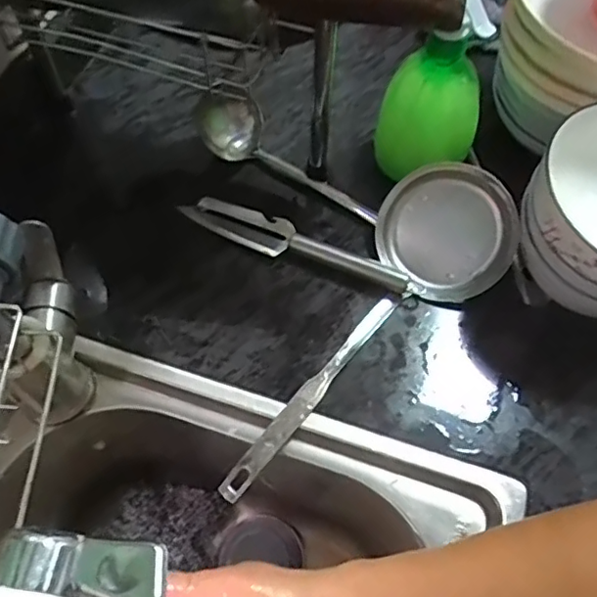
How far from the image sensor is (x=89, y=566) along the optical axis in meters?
0.162

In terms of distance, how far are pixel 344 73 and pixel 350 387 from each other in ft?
1.124

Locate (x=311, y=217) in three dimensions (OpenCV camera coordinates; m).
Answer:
(0.012, -0.074, 0.548)

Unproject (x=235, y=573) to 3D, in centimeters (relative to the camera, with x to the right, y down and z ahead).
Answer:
(-3.6, 15.8, 34.3)

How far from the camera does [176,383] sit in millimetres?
464

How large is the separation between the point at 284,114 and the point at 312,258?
18.8 cm

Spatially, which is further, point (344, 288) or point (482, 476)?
point (344, 288)

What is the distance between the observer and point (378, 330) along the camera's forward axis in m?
0.484

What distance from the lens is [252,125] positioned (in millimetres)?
570

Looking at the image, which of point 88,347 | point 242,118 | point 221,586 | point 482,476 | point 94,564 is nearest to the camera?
point 94,564

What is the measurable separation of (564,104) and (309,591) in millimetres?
425

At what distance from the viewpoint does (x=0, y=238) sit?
0.321 meters

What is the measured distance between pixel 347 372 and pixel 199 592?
196mm

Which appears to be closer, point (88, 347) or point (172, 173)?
point (88, 347)

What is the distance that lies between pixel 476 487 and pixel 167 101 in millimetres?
460

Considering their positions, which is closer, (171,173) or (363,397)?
(363,397)

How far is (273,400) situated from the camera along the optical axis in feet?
1.488

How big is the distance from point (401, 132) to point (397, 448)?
268 millimetres

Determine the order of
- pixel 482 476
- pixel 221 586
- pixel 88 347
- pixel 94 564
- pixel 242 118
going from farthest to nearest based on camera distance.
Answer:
pixel 242 118
pixel 88 347
pixel 482 476
pixel 221 586
pixel 94 564

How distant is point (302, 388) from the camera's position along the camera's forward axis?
0.456m

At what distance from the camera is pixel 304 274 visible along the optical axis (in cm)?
51.0

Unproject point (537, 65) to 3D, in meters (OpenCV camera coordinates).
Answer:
(0.200, -0.195, 0.497)

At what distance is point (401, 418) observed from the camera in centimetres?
44.9
